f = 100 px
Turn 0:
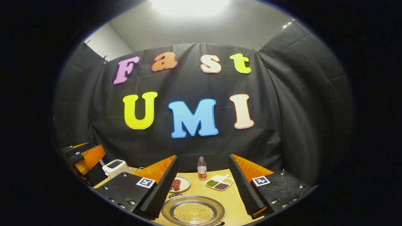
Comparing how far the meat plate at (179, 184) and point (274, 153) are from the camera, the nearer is the meat plate at (179, 184).
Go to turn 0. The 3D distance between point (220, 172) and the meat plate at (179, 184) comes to 12.7in.
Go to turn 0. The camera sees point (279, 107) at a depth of 27.0in.
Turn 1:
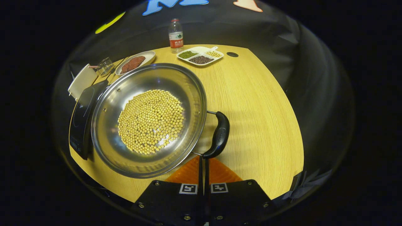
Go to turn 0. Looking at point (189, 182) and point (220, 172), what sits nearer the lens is point (189, 182).
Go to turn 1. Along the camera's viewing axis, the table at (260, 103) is 9.1in out.
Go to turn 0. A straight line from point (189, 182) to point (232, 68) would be 41.2in long.
